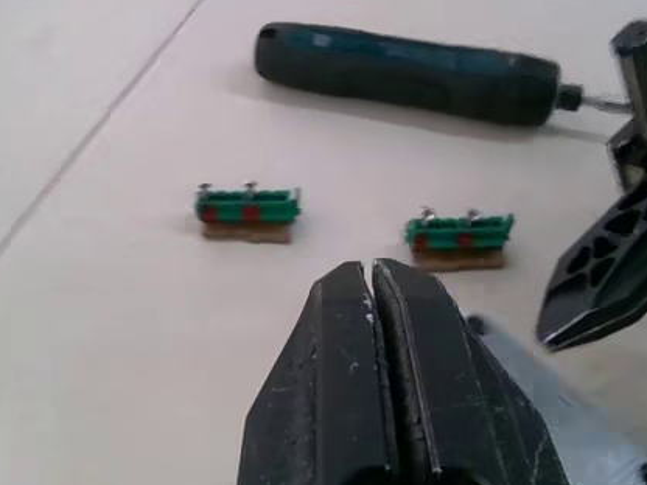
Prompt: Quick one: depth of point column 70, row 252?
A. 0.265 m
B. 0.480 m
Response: A.

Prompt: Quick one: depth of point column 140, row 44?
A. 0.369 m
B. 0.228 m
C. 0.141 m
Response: A.

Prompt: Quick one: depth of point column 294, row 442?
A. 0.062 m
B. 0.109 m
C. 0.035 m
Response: A.

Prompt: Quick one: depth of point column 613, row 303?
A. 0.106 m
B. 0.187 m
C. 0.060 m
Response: B.

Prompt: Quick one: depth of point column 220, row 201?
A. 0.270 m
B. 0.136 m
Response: A.

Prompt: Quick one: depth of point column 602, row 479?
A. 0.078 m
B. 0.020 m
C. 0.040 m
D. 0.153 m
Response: D.

